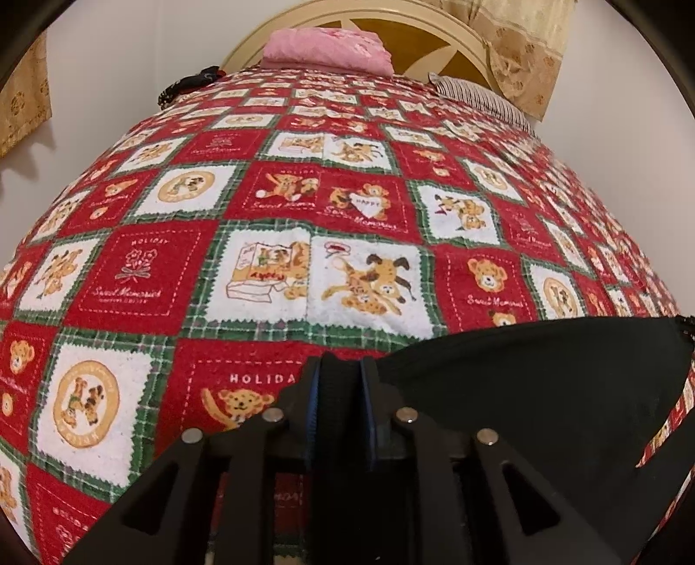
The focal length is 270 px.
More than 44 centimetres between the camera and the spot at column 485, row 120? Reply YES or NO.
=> YES.
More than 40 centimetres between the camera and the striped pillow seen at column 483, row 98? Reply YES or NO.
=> YES.
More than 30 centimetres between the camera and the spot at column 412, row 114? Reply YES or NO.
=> YES.
